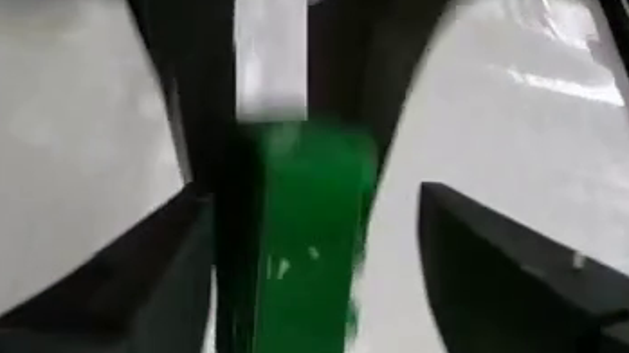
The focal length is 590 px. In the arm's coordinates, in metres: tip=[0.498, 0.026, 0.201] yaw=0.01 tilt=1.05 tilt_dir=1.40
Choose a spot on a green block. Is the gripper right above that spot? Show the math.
Green block: at (300, 265)
Where the gripper would land: (307, 217)
Error right in the picture ≈ 0.002 m
Error up in the picture ≈ -0.005 m
Picture right, in the arm's axes = (cos(yaw), sin(yaw)) = (cos(0.01), sin(0.01)) = (1.000, 0.010)
Picture up, in the arm's axes = (-sin(yaw), cos(yaw)) = (-0.010, 1.000)
Move = error right × picture right + error up × picture up = 0.002 × (1.000, 0.010) + (-0.005) × (-0.010, 1.000) = (0.002, -0.005) m
Goal = tip + move = (0.498, 0.026) + (0.002, -0.005) = (0.500, 0.021) m
Length of the move = √(0.002² + (-0.005)²) = 0.005 m
Lined up (within 0.02 m)? 0.005 < 0.02, so yes
